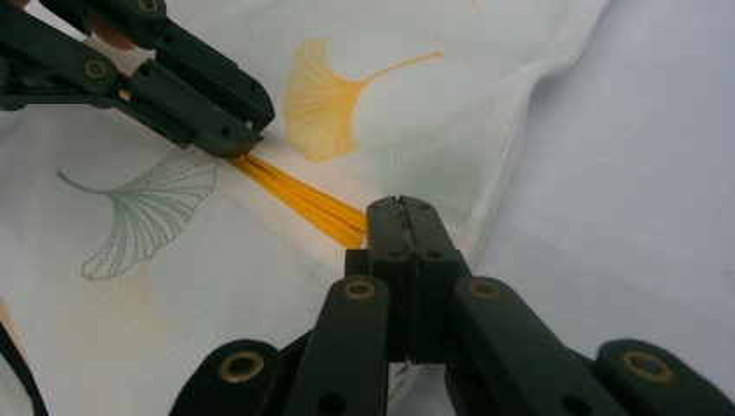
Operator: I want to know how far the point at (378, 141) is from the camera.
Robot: 0.113 m
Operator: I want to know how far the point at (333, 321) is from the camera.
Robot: 0.059 m
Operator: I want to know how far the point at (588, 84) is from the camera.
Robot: 0.115 m
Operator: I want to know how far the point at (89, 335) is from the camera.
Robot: 0.116 m
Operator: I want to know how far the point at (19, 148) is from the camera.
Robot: 0.178 m
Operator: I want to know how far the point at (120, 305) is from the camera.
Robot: 0.118 m
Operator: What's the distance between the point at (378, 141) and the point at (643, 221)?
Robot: 0.074 m
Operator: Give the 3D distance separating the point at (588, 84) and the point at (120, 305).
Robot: 0.161 m
